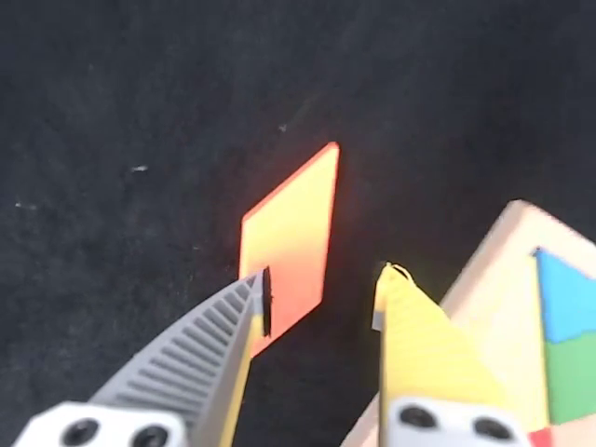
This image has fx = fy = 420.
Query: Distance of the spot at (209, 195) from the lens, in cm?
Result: ~12.0 cm
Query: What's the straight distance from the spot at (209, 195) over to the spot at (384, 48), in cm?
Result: ~6.3 cm
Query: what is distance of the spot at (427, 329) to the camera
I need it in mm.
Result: ~99 mm
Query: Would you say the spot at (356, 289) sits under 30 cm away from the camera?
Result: Yes
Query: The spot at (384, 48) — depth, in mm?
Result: ~117 mm
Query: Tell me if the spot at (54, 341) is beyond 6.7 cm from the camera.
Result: Yes
